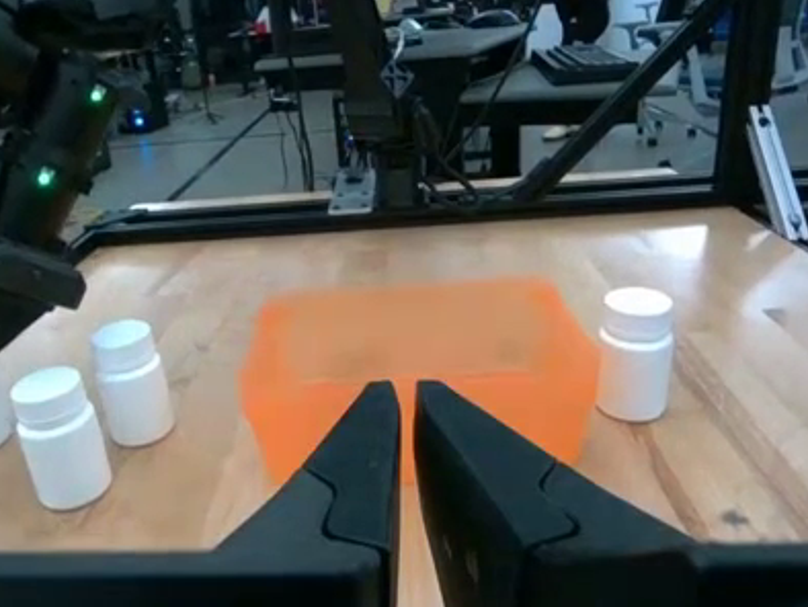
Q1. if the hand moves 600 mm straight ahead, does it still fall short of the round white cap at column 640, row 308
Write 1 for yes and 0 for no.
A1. 0

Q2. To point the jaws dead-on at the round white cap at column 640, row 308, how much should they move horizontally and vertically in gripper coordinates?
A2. It's 15.7 cm right and 8.2 cm down in the gripper's frame.

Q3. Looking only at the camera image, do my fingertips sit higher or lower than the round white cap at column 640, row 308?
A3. The fingertips are lower in the camera image.

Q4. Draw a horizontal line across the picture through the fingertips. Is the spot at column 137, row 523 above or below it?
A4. In the picture, the spot at column 137, row 523 is below the fingertips.

